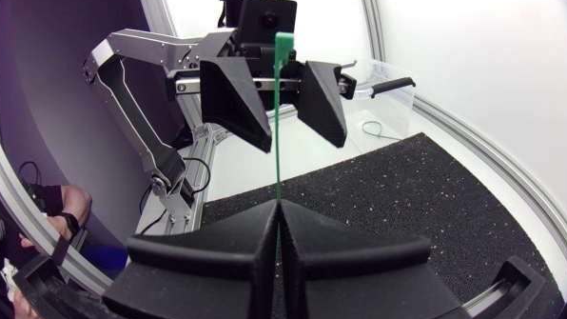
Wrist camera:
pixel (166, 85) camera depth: 13.9 cm
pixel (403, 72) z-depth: 43.9 cm
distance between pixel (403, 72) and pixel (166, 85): 51.0 cm
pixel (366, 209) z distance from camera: 36.6 cm
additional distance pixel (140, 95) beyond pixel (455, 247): 163.3 cm
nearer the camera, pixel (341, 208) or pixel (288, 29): pixel (288, 29)
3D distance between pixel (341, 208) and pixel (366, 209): 4.8 cm
